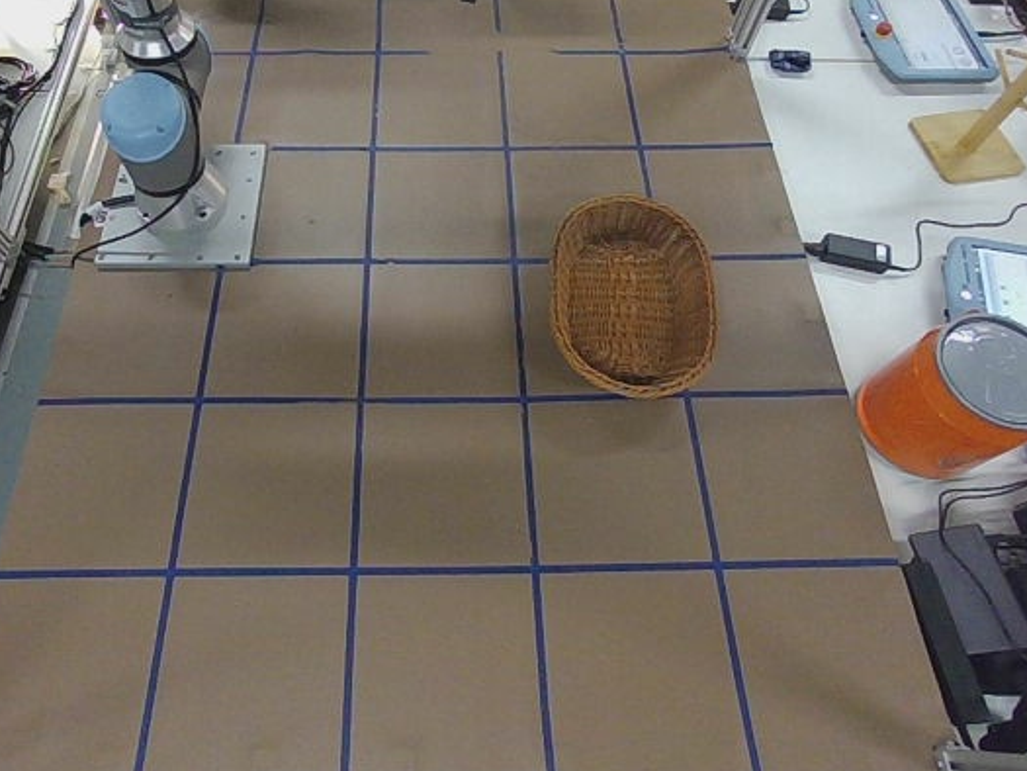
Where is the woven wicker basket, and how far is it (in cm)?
(634, 296), 112.6 cm
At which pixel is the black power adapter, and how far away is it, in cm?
(832, 247), 126.3 cm
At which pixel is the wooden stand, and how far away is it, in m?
(973, 145), 1.366 m
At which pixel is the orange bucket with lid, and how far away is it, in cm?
(973, 394), 91.9 cm
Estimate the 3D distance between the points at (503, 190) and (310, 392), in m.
0.483
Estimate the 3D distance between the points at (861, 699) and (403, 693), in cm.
55.1
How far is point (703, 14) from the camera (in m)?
1.469
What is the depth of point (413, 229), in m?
1.217
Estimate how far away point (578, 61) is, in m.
1.405
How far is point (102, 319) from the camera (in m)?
1.129
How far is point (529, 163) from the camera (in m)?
1.282
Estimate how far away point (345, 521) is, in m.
0.978
